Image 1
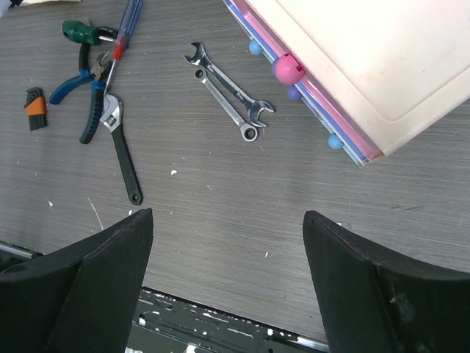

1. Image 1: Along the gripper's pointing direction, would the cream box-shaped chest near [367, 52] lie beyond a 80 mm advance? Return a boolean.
false
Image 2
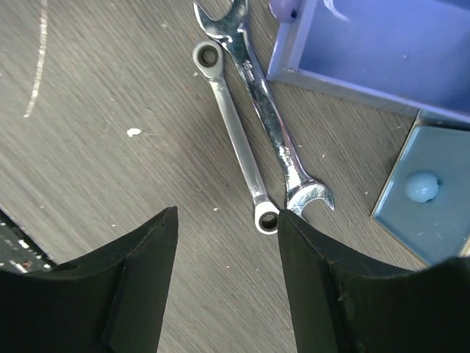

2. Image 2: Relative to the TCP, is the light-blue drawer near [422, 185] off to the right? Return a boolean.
true
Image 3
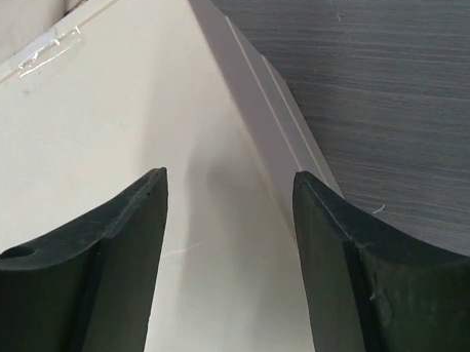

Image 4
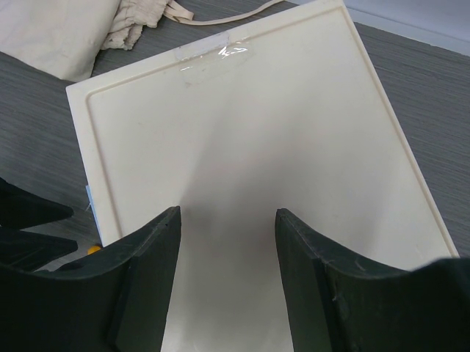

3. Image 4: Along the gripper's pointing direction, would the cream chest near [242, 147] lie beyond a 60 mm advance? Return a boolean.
false
